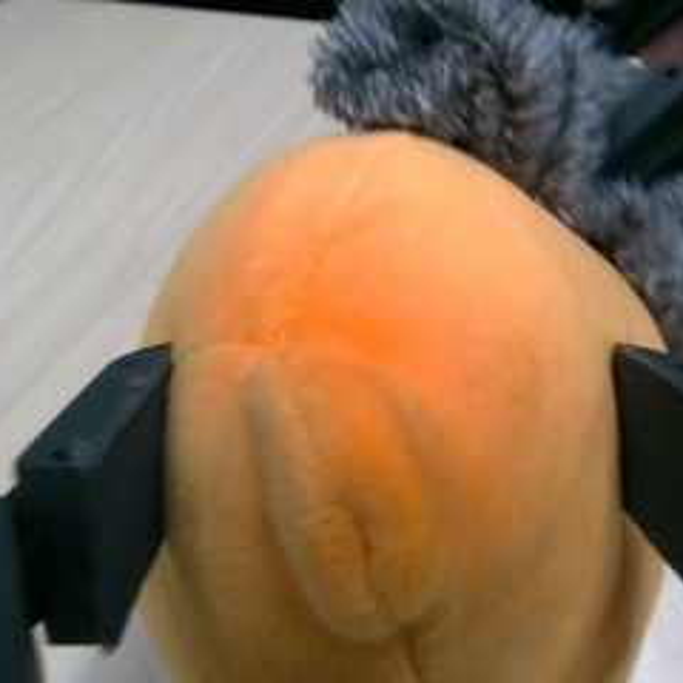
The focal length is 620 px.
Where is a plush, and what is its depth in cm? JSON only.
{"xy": [408, 328], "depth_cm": 8.0}
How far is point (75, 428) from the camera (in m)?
0.07
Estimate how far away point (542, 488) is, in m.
0.08
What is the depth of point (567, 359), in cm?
8.6
